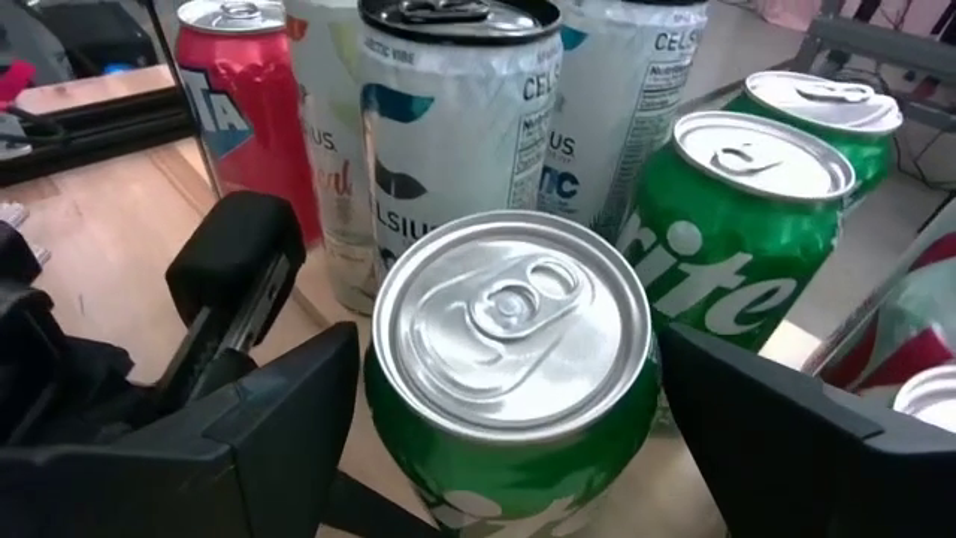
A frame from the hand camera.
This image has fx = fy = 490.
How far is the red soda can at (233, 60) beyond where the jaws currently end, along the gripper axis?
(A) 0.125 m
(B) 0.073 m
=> A
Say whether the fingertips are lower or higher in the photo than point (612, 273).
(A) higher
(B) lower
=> B
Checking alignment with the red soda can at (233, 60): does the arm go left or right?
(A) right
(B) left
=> B
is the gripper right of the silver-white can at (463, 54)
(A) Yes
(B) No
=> A
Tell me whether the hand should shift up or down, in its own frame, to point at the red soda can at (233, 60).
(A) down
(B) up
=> B
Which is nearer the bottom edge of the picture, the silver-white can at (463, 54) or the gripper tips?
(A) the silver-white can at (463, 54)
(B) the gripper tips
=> B
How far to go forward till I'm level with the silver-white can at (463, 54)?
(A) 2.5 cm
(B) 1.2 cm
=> A
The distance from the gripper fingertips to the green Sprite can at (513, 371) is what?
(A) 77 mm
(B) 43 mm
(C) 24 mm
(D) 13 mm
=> C
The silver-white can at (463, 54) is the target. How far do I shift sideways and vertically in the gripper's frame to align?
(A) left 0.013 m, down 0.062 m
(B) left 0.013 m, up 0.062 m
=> B
